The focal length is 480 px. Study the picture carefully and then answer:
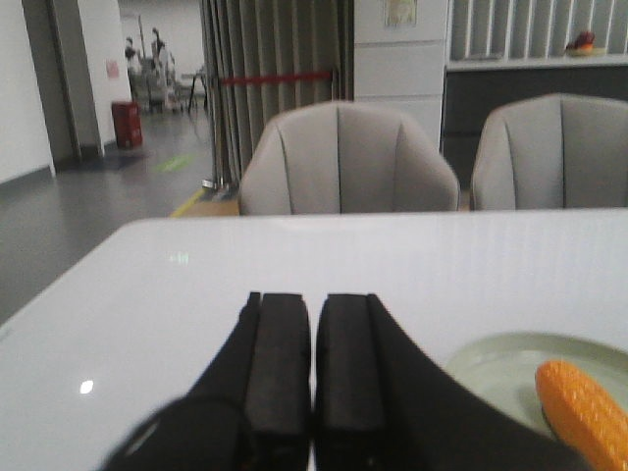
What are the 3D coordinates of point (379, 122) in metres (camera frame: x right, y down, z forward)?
(0.152, -0.216, 1.136)

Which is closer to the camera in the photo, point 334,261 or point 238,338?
point 238,338

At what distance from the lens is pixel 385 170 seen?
1127 millimetres

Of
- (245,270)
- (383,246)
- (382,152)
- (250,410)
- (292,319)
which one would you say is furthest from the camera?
(382,152)

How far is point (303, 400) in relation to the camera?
0.077m

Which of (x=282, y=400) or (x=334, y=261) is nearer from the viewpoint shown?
(x=282, y=400)

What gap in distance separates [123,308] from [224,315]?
4.97 inches

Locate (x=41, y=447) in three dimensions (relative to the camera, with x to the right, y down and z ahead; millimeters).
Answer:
(-211, 181, 373)

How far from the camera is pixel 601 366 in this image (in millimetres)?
415

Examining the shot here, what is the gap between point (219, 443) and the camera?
6.3cm

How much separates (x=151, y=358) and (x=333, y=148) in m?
0.772

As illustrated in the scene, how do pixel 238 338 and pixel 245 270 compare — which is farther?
pixel 245 270

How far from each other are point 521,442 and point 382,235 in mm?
726

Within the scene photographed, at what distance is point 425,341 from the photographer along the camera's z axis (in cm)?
48.9

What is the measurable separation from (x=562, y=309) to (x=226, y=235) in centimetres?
50.7

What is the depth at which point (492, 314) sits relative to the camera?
0.534 meters

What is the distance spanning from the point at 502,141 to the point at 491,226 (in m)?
0.393

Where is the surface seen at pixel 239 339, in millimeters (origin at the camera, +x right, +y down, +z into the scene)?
(-14, 24, 91)

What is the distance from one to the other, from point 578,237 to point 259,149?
0.668m

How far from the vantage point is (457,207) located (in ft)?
3.441

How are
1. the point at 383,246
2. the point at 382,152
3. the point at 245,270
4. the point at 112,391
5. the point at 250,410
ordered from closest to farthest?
the point at 250,410
the point at 112,391
the point at 245,270
the point at 383,246
the point at 382,152

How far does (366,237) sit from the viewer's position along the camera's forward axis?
77.7 centimetres

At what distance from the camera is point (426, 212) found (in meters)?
1.079
